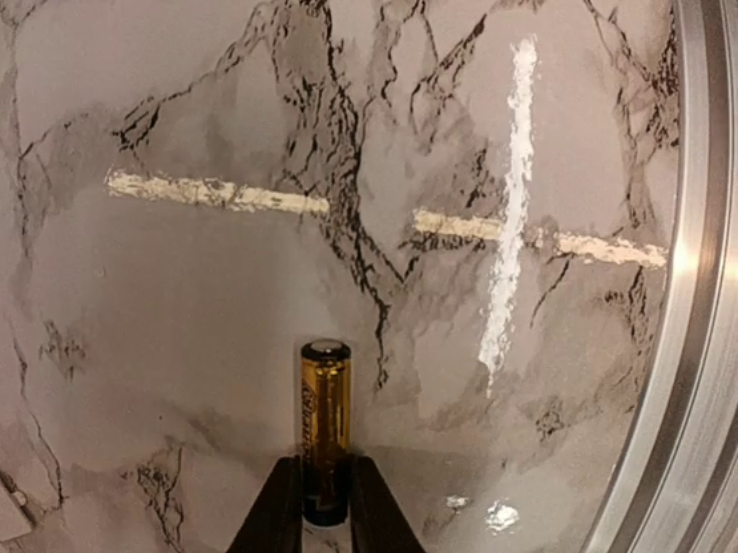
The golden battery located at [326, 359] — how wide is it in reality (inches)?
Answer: 0.4 in
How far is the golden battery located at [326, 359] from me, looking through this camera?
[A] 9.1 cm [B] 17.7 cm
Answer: A
